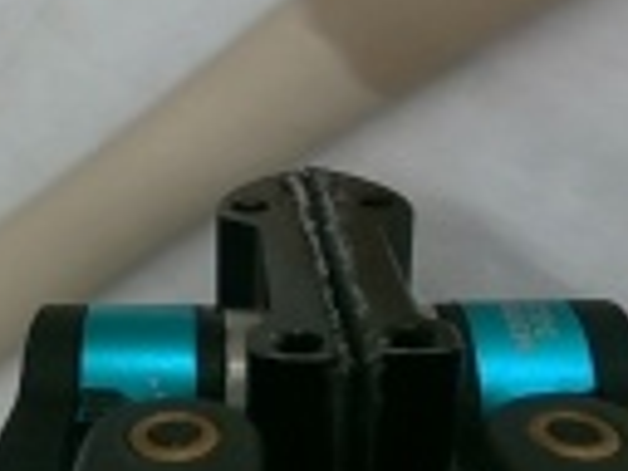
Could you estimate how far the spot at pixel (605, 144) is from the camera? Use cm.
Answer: roughly 11.3 centimeters
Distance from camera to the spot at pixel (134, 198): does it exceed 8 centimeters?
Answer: yes
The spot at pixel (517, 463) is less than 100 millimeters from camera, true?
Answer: yes
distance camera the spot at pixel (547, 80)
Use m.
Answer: roughly 0.116 meters
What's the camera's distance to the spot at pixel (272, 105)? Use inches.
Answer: roughly 4.9 inches
